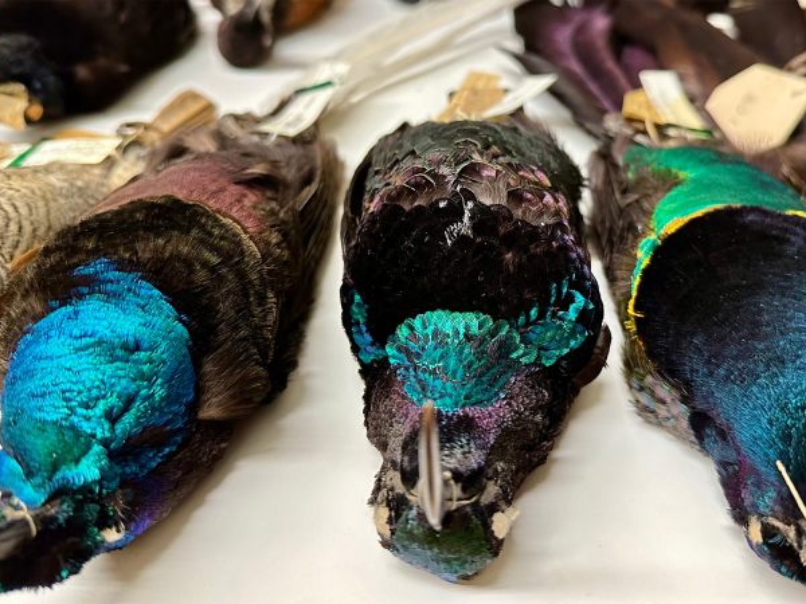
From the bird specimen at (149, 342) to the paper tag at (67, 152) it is 7.4 inches.
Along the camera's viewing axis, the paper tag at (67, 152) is 16.4 inches out.
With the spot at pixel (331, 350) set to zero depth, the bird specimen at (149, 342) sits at -3.7 inches.
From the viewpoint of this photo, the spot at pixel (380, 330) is 11.5 inches away.
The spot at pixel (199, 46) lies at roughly 22.2 inches from the camera.
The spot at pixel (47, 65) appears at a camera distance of 18.3 inches.
